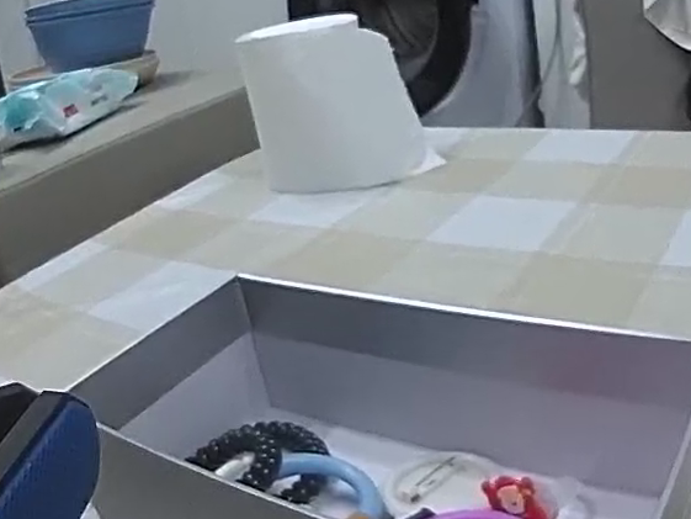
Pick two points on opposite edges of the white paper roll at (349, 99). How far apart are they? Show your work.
Physical size: about 11.8 cm
Endpoints: (254, 123), (404, 86)
Apparent size = sqrt((404 - 254)^2 + (123 - 86)^2) = 154 px
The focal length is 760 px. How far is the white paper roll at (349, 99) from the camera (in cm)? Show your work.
Distance = focal length * physical size / apparent size = 760 * 11.8 / 154 = 58.2 cm
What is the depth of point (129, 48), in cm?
84.1
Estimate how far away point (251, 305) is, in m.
0.28
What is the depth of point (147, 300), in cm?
42.1
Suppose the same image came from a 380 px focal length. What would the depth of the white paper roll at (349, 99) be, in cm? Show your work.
Distance = focal length * physical size / apparent size = 380 * 11.8 / 154 = 29.1 cm
